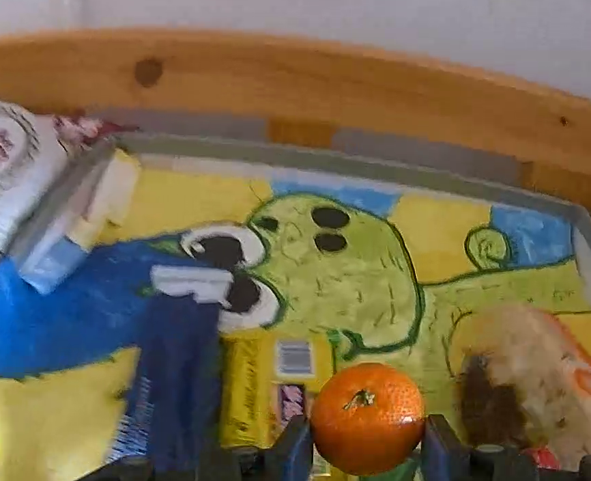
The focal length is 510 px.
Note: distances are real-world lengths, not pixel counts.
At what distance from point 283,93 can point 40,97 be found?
0.177m

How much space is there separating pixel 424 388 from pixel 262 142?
19.7 centimetres

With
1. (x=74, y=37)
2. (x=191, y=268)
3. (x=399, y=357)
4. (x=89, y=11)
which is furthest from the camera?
(x=89, y=11)

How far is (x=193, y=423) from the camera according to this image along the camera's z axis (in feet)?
0.592

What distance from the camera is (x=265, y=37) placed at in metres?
0.313

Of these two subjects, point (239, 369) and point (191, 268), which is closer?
point (239, 369)

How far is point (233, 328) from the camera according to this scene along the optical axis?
0.254 m

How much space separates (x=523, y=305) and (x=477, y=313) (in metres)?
0.038

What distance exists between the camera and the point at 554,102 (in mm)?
308

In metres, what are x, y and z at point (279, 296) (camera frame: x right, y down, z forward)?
(-0.009, 0.030, 0.278)

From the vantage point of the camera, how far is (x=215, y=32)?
1.032 feet

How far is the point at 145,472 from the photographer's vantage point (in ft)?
0.289

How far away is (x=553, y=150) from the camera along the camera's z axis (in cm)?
32.5

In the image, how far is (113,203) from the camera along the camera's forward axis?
0.317 meters

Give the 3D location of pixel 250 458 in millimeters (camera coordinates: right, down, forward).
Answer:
(-10, 46, 100)

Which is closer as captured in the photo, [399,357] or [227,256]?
[399,357]

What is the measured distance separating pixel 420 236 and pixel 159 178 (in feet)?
0.594

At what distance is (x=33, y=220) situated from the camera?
259 mm

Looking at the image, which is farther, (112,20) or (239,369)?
(112,20)

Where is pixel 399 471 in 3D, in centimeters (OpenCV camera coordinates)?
(4.2, 9.5, 19.0)

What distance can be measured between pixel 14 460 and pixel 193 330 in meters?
0.101

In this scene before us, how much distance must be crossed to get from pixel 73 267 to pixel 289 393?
0.479 feet

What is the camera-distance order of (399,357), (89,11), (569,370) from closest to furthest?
(569,370) < (399,357) < (89,11)
